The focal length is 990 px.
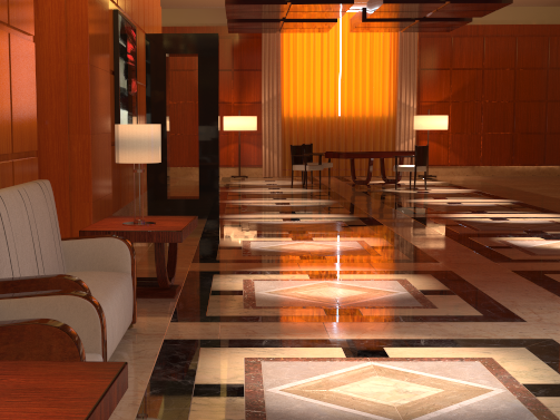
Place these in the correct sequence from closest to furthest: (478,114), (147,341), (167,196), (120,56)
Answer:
(147,341)
(120,56)
(167,196)
(478,114)

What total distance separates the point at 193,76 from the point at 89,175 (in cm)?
1652

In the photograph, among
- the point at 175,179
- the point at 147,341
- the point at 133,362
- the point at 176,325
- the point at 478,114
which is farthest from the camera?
the point at 478,114

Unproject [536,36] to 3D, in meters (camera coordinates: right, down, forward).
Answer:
(6.33, -4.29, 25.06)

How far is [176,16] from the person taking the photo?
2470 cm

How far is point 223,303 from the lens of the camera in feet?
23.0

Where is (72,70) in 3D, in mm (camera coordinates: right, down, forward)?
(-1788, -1199, 8481)

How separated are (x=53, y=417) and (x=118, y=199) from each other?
9349 millimetres

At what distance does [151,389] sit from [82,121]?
431 centimetres

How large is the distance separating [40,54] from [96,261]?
10.2 feet

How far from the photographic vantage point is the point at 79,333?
3.86m

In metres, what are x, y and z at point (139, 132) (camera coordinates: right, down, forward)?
(-1.01, -0.56, 7.05)

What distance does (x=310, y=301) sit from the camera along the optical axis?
7.11m

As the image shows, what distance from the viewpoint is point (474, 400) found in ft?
14.9

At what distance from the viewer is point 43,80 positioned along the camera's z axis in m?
8.45

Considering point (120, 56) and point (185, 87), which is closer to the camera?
point (120, 56)

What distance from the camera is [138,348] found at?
556cm

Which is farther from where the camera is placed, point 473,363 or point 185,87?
point 185,87

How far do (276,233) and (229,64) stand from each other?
45.1 feet

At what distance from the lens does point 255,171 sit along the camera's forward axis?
82.3 ft

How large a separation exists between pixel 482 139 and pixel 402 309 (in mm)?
19014

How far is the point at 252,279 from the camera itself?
815cm

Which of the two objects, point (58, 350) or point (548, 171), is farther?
point (548, 171)
